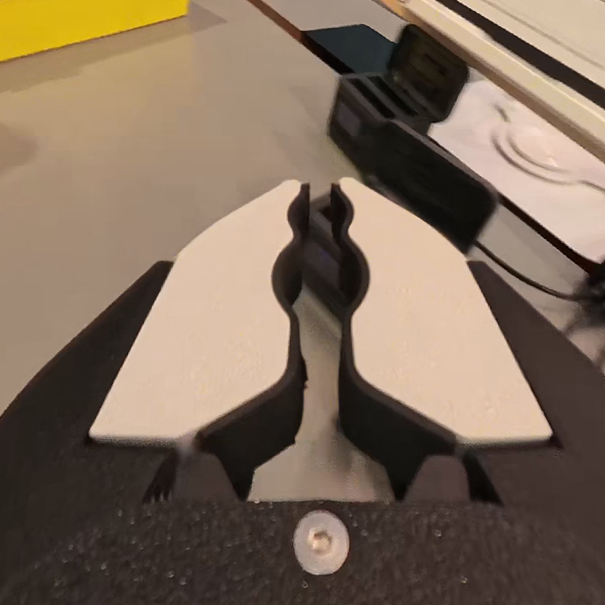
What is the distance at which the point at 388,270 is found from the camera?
9.3 cm

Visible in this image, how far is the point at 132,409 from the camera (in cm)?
7.2

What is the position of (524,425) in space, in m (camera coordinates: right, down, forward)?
(0.031, 0.016, 0.068)

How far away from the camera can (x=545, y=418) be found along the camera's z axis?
69 millimetres

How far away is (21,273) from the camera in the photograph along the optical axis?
249mm

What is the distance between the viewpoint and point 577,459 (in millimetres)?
65

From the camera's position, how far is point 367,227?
10.4cm

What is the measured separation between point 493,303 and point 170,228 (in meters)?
0.23

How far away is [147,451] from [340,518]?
0.03m

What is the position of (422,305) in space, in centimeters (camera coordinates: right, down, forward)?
(2.2, 0.0, 8.5)

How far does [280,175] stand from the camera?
0.33 meters

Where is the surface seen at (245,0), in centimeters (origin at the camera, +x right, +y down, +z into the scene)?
(-6.8, -35.5, 49.2)

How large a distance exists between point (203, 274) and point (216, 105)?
31.6cm

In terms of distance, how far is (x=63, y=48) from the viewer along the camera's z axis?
1.230 ft

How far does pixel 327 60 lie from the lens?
45.7cm
